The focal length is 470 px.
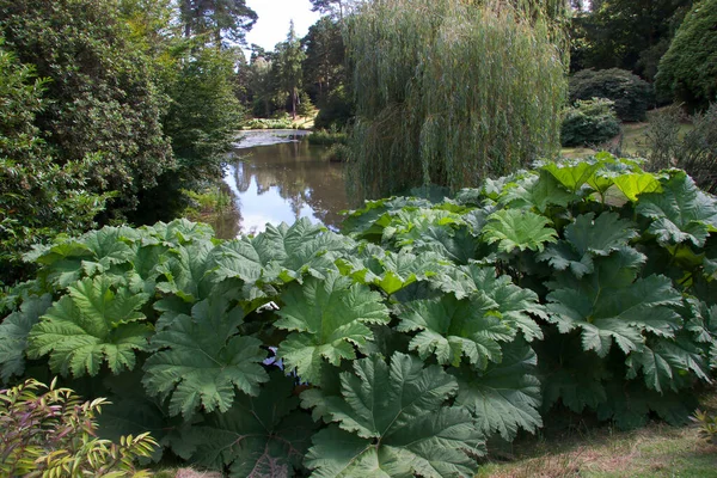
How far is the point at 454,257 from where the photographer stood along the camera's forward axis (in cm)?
298

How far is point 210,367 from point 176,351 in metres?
0.16

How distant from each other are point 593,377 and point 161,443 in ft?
7.30

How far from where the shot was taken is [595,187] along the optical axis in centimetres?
331

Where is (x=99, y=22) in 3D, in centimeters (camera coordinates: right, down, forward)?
(-427, -358, 775)

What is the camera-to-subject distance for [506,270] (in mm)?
3162

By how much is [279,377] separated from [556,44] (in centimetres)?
830

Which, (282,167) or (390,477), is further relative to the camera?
(282,167)

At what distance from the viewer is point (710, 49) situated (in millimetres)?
14664

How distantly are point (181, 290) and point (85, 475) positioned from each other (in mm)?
949

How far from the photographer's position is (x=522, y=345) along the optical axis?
2410 mm

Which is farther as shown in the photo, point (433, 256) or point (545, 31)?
point (545, 31)

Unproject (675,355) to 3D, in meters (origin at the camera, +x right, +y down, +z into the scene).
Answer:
(1.72, 0.63, 2.54)

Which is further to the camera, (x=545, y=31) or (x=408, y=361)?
(x=545, y=31)

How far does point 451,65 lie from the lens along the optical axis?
286 inches

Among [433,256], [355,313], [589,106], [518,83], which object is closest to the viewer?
[355,313]

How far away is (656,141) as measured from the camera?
23.1 ft

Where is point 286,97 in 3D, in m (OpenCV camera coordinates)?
(-9.53, -18.67, 61.91)

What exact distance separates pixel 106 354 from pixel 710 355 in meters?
3.12

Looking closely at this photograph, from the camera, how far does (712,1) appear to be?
604 inches

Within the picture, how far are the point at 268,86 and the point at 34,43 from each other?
5746 cm

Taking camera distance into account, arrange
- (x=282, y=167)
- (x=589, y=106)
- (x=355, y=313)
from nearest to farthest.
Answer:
(x=355, y=313)
(x=589, y=106)
(x=282, y=167)

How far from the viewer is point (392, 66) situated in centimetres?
809
